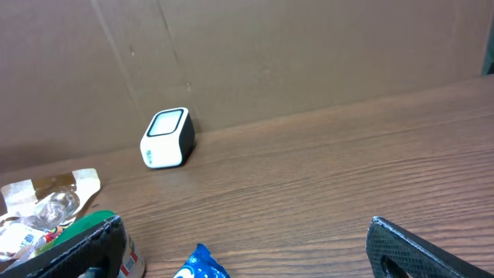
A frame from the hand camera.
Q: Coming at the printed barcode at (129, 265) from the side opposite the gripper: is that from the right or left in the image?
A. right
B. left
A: B.
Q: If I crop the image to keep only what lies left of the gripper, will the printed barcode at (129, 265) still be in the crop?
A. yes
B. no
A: A.
